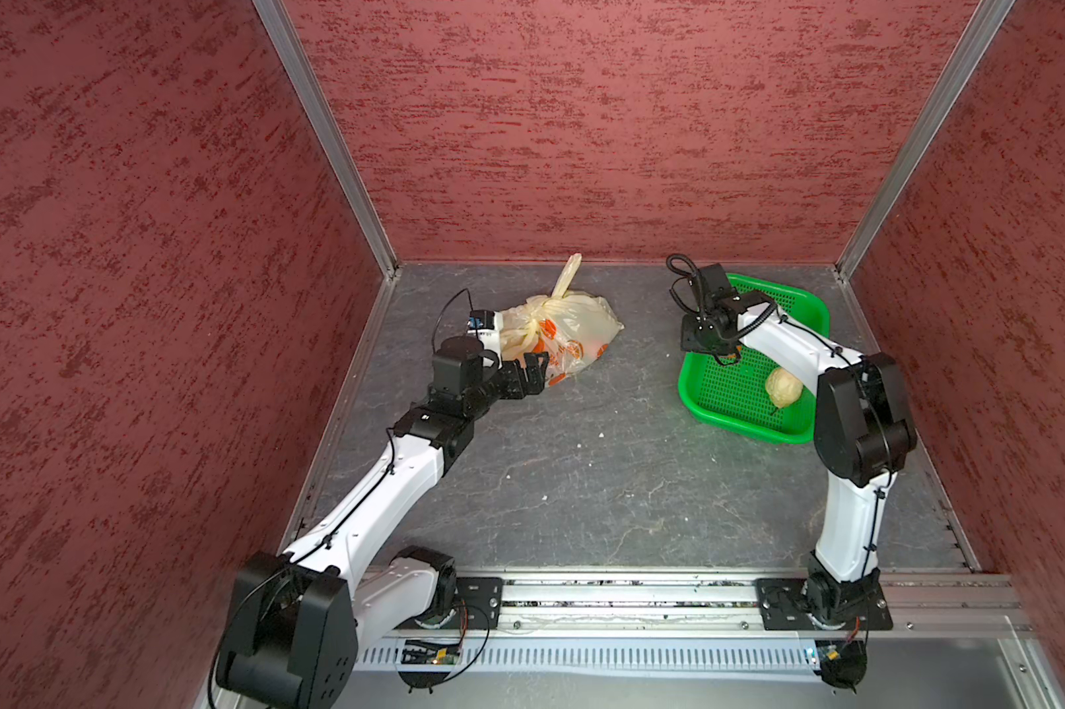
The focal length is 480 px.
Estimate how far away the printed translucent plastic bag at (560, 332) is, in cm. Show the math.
Edge pixels: (532, 298), (588, 366)
Actual span ≈ 18.2 cm
Apparent span = √((588 − 532)² + (366 − 298)²) = 88 px
Distance from the camera = focal length × actual span / apparent span = 480 × 18.2 / 88 = 99.3 cm
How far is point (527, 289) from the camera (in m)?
1.189
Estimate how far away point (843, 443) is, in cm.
53.7
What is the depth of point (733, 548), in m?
0.814
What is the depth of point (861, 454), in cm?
52.8
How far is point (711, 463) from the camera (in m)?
0.911
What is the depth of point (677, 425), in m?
0.959
